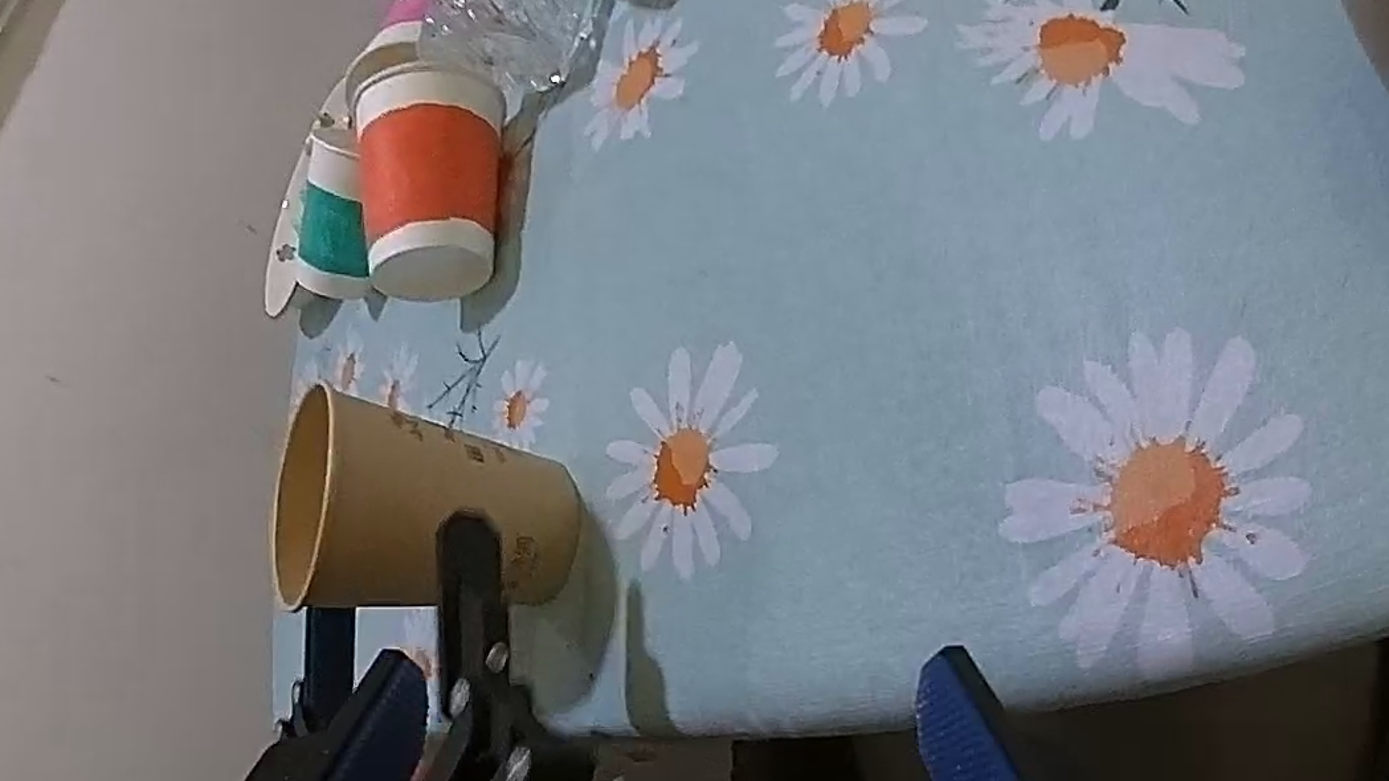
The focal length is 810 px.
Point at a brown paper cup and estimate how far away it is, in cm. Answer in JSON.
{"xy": [370, 483], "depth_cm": 21.0}
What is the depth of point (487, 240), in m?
0.33
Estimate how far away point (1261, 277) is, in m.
0.11
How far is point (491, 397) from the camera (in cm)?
32.6
